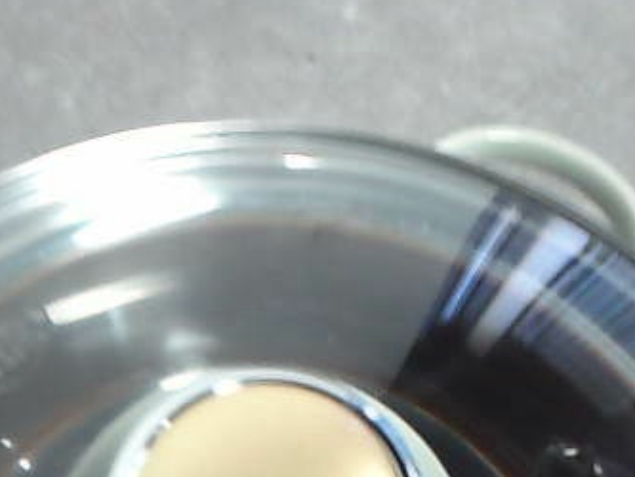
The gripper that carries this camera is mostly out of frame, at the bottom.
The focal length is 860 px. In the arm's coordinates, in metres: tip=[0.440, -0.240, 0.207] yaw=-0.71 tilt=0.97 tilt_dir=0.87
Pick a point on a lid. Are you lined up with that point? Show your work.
Lid: pixel (128, 262)
Going straight down, the gripper lands at: (250, 471)
Offset right in the image ≈ -0.033 m
Offset up in the image ≈ 0.085 m
Image right, in the arm's axes = (cos(yaw), sin(yaw)) = (cos(-0.71), sin(-0.71)) = (0.758, -0.652)
Image up, in the arm's axes = (-sin(yaw), cos(yaw)) = (0.652, 0.758)
Move = offset right * image right + offset up * image up = -0.033 * (0.758, -0.652) + 0.085 * (0.652, 0.758) = (0.030, 0.086) m
Target = tip + move = (0.440, -0.240) + (0.030, 0.086) = (0.470, -0.154) m
Distance to move = sqrt(0.030^2 + 0.086^2) = 0.091 m
Lined up (within 0.02 m)? 0.091 >= 0.02, so no
